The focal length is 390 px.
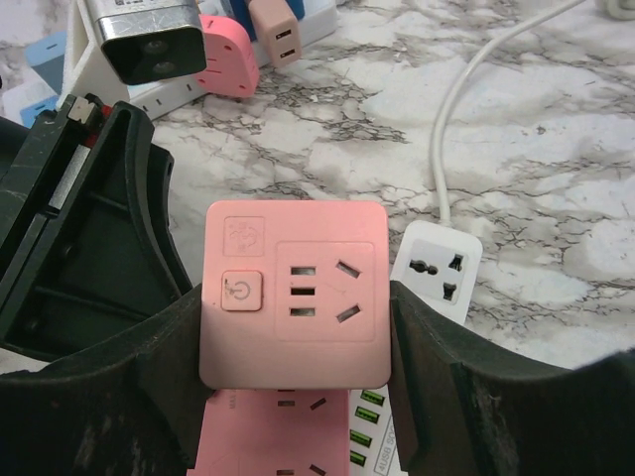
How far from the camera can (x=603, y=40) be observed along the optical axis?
32.9 centimetres

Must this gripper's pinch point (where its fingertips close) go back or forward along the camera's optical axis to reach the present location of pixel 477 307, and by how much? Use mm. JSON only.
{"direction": "forward", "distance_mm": 104}

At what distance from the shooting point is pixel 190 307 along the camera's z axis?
115mm

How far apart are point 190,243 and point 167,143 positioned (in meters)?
0.102

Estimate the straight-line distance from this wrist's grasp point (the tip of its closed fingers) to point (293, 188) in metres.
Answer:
0.167

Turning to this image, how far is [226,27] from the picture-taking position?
26.8 centimetres

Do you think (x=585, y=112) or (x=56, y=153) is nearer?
(x=56, y=153)

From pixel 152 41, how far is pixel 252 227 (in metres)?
0.100

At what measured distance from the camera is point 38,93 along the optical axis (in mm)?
336

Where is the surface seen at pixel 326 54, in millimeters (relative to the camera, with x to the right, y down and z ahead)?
(6, -173, 358)

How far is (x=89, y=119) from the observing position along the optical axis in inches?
5.78

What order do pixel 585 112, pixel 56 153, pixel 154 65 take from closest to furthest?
pixel 56 153, pixel 154 65, pixel 585 112

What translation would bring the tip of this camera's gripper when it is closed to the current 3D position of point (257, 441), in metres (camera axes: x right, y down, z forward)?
(-0.021, 0.066, 0.016)

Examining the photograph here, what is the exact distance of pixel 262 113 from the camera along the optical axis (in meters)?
0.338

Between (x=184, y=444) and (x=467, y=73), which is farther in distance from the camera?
(x=467, y=73)

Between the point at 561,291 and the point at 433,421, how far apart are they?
0.209m

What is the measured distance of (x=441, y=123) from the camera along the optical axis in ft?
1.012

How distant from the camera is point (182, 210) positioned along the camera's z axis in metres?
0.308

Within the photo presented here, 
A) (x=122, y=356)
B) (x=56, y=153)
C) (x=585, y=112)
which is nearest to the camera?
(x=122, y=356)

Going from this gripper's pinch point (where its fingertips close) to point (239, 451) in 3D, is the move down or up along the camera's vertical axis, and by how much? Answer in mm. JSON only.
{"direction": "down", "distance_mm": 71}

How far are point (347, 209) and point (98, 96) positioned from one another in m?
0.122

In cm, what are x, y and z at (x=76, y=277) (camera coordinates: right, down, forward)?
(-9.6, 1.4, 15.2)

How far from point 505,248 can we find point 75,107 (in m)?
0.257

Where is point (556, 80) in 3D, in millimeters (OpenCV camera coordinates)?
(195, -132, 318)

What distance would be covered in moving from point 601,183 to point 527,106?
83 millimetres

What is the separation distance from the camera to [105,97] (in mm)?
169

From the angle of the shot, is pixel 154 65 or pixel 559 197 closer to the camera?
pixel 154 65
